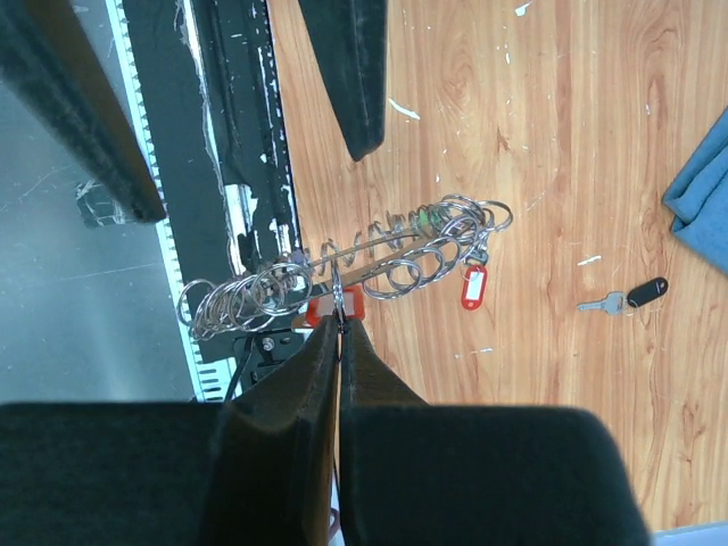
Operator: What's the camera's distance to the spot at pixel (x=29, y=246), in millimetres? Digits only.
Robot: 405
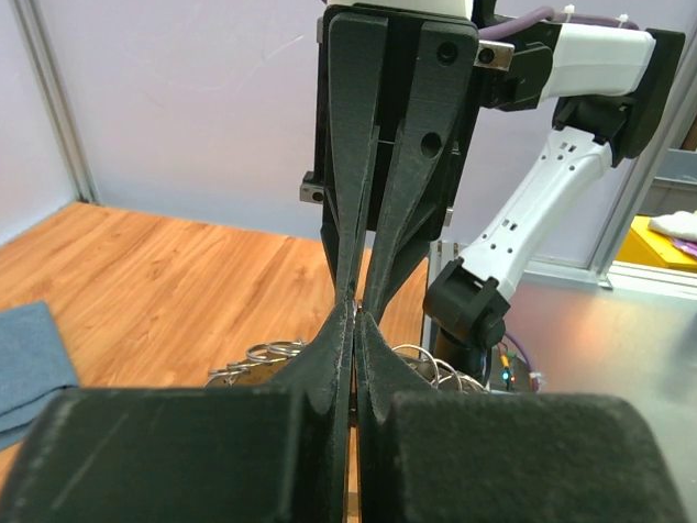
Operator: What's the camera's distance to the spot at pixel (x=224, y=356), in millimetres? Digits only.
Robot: 552
